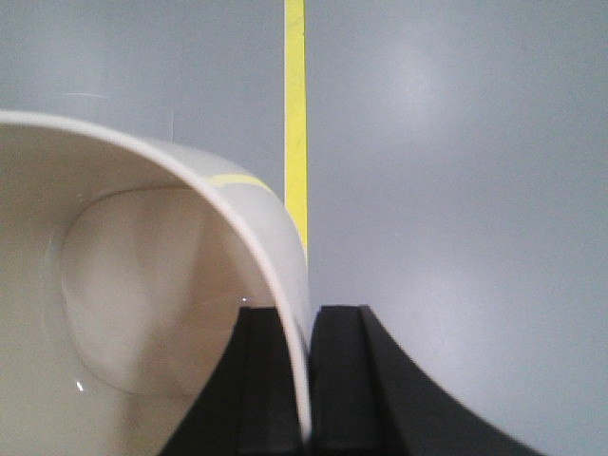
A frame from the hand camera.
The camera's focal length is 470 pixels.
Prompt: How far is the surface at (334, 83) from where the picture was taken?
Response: Somewhere near 1.251 m.

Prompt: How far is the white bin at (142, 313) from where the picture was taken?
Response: Somewhere near 0.199 m.

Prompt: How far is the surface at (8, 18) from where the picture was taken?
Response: Somewhere near 1.375 m.

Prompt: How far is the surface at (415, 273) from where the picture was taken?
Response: Somewhere near 1.119 m.

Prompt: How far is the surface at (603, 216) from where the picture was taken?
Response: Somewhere near 1.135 m.

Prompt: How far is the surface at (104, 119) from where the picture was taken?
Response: Somewhere near 1.227 m.

